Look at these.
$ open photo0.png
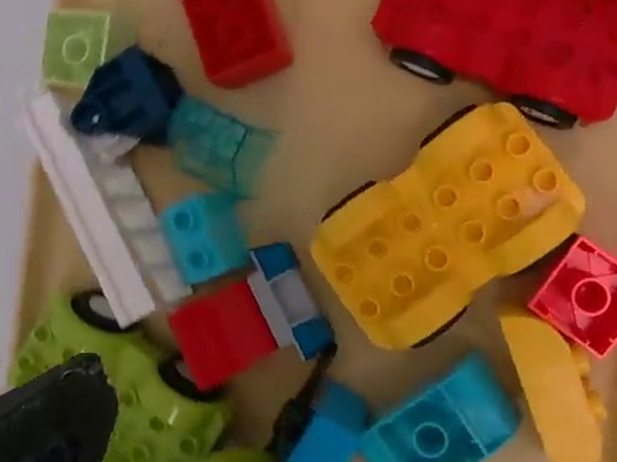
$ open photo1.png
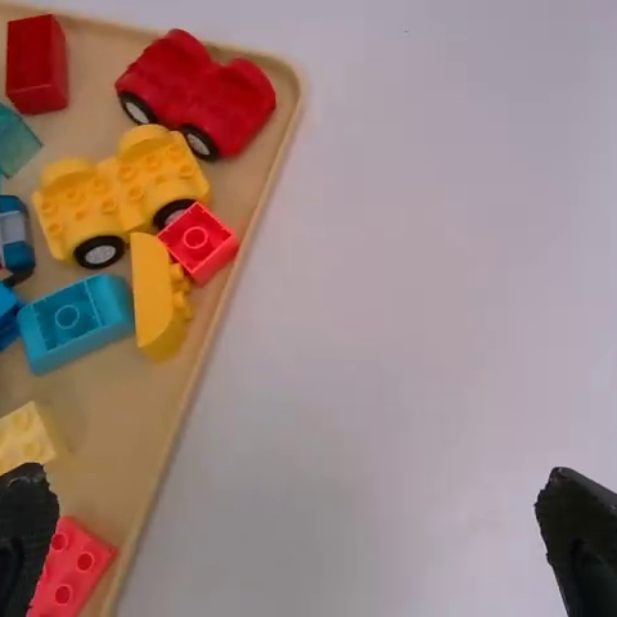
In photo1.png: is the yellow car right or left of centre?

left

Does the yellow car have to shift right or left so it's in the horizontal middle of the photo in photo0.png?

left

